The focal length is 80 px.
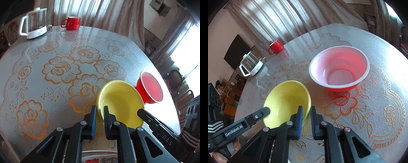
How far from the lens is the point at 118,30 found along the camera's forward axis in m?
1.19

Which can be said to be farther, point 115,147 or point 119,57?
point 119,57

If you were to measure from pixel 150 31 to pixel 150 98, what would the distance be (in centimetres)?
256.3

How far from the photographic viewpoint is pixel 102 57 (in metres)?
0.27

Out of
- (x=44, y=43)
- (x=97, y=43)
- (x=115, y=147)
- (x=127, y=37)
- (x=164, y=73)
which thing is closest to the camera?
(x=115, y=147)

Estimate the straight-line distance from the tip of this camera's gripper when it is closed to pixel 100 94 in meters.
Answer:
0.02

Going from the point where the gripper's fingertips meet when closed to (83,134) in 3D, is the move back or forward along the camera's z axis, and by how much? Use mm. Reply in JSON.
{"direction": "back", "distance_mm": 67}

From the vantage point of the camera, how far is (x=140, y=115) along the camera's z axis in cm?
13.9

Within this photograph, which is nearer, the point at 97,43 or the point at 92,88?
the point at 92,88

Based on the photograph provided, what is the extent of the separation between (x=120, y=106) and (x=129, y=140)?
12.8 centimetres

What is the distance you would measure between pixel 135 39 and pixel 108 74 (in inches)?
65.69

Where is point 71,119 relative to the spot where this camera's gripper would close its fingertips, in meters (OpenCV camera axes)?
(-0.055, 0.028, 0.003)

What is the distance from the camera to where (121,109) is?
17.3 cm

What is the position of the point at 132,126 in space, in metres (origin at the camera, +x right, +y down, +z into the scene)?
(0.072, 0.085, 0.142)

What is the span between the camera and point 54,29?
318 millimetres

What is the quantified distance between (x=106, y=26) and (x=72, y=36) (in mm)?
1327

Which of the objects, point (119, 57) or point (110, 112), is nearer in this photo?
point (110, 112)

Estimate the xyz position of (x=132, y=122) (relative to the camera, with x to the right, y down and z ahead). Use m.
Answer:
(0.075, 0.079, 0.149)

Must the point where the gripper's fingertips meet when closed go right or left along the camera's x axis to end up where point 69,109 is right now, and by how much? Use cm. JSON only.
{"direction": "left", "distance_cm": 6.1}

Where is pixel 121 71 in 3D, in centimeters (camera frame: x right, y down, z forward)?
(7.7, -5.7, 25.6)

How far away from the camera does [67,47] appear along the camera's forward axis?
0.24 metres

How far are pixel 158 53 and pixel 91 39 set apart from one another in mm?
2163

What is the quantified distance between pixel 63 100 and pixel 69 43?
0.777 feet

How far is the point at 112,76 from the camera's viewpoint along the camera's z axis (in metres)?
0.23

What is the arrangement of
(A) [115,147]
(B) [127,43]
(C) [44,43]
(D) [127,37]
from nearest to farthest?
(A) [115,147], (C) [44,43], (B) [127,43], (D) [127,37]

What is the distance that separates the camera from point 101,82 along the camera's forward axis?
0.20 metres

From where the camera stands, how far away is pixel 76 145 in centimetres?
4.6
